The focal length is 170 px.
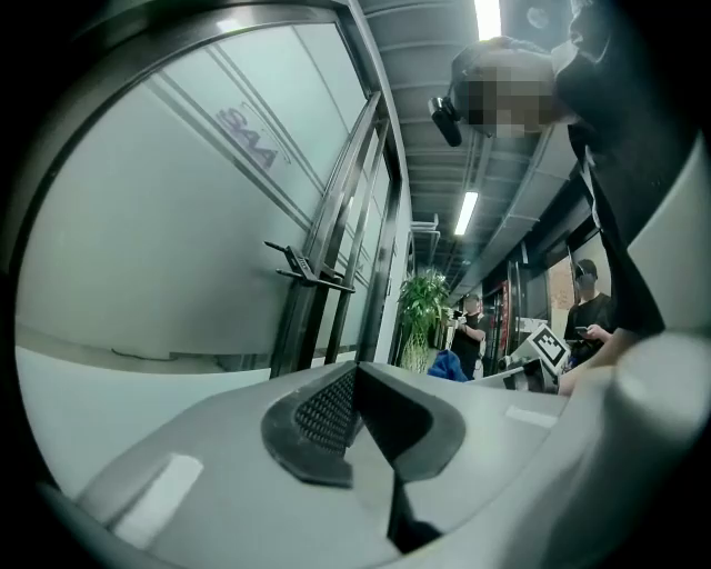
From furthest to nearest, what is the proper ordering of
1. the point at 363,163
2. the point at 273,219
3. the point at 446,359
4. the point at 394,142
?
the point at 394,142 > the point at 363,163 > the point at 273,219 > the point at 446,359

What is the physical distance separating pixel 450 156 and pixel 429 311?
2.213 m

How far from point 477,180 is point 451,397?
10.201 ft

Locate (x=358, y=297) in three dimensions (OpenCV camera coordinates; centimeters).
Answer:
(2.2, 8.4, 106.9)

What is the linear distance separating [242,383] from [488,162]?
3282 millimetres

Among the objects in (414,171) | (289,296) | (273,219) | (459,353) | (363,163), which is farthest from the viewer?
(414,171)

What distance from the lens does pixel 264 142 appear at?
0.328 meters

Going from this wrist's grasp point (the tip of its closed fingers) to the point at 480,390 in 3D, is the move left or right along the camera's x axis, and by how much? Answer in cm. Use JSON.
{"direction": "right", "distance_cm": 5.1}

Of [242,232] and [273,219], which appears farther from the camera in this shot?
[273,219]

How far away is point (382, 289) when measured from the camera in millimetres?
1347

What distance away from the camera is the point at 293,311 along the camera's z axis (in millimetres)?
468

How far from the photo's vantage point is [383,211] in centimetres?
142.7

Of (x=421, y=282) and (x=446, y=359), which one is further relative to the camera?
(x=421, y=282)

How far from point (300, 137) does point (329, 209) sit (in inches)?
10.66

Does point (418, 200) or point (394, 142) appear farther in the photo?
point (418, 200)

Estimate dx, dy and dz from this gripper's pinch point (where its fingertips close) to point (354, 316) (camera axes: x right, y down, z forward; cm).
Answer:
(-0.7, 15.2, 94.9)

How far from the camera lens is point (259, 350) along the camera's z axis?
16.24 inches

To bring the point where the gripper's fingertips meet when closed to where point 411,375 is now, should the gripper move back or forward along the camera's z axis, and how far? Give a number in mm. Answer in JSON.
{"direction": "back", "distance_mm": 25}

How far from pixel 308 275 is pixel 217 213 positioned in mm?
249

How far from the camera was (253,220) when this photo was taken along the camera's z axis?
14.22 inches

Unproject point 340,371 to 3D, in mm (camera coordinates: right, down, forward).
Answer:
(-9, 53, 93)

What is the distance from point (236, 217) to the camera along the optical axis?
316 millimetres

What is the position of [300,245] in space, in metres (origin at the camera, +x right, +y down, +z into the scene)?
(-0.179, -0.130, 0.529)

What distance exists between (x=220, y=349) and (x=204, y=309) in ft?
0.336

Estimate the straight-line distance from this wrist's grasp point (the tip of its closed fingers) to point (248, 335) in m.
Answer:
0.397

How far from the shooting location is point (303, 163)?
0.474 meters

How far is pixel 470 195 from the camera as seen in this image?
210.0 centimetres
